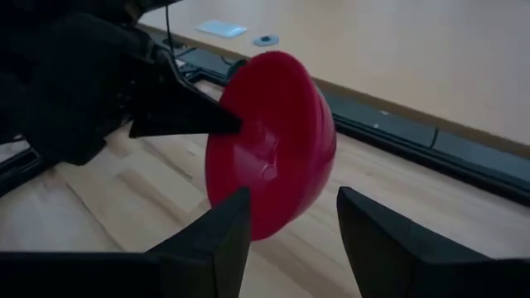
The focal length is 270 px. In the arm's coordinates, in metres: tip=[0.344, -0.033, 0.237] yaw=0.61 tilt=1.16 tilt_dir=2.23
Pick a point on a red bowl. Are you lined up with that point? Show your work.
Red bowl: pixel (273, 158)
Where the gripper would land, going straight down: below the picture
Offset right in the picture ≈ -0.012 m
Offset up in the picture ≈ 0.079 m
Picture right, in the arm's axes = (cos(yaw), sin(yaw)) = (cos(0.61), sin(0.61)) = (0.820, 0.573)
Picture up, in the arm's axes = (-sin(yaw), cos(yaw)) = (-0.573, 0.820)
Move = offset right × picture right + offset up × picture up = -0.012 × (0.820, 0.573) + 0.079 × (-0.573, 0.820) = (-0.055, 0.058) m
New position = tip + move = (0.344, -0.033) + (-0.055, 0.058) = (0.289, 0.025) m
Length of the move = √((-0.055)² + 0.058²) = 0.080 m
Lined up (within 0.02 m)? 0.080 ≥ 0.02, so no
